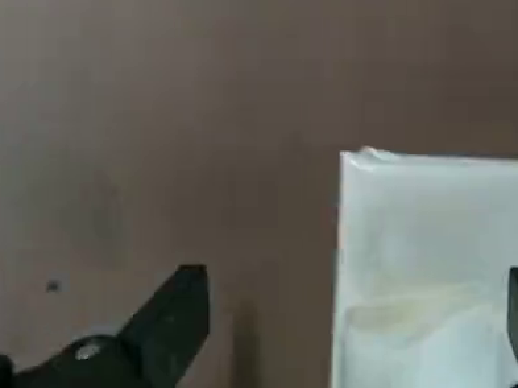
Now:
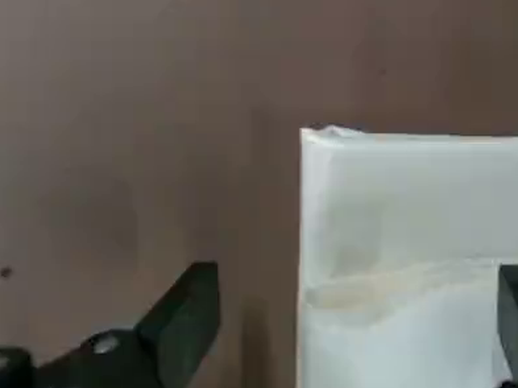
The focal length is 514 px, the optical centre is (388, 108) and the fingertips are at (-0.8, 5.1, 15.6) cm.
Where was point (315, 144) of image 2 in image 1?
[354, 166]
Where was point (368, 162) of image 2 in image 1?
[399, 185]
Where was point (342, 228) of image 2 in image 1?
[377, 250]
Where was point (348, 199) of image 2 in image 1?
[382, 221]
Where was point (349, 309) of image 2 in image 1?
[385, 327]
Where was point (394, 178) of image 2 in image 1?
[424, 200]
